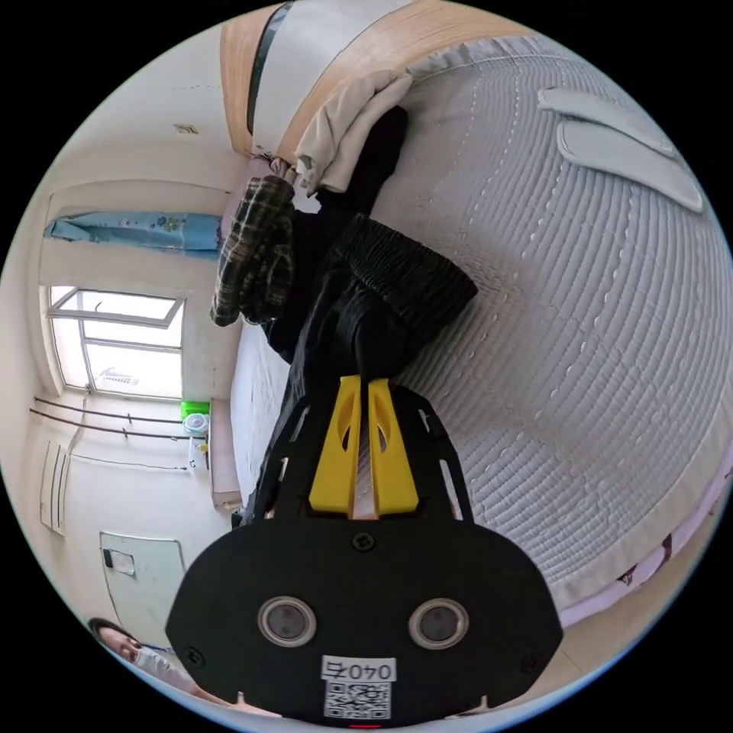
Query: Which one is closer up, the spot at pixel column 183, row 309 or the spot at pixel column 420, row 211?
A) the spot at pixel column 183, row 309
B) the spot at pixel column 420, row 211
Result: B) the spot at pixel column 420, row 211
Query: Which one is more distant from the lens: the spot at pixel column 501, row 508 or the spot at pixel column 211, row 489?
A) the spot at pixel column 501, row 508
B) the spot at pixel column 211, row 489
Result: B) the spot at pixel column 211, row 489
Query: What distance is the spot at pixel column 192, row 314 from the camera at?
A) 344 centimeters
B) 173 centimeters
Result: B) 173 centimeters
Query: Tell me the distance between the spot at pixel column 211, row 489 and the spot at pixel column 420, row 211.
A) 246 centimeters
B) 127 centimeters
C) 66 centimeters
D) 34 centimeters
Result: A) 246 centimeters
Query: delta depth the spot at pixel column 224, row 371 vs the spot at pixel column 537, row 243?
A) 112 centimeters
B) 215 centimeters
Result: B) 215 centimeters
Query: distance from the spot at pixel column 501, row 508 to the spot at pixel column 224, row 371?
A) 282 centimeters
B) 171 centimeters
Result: A) 282 centimeters
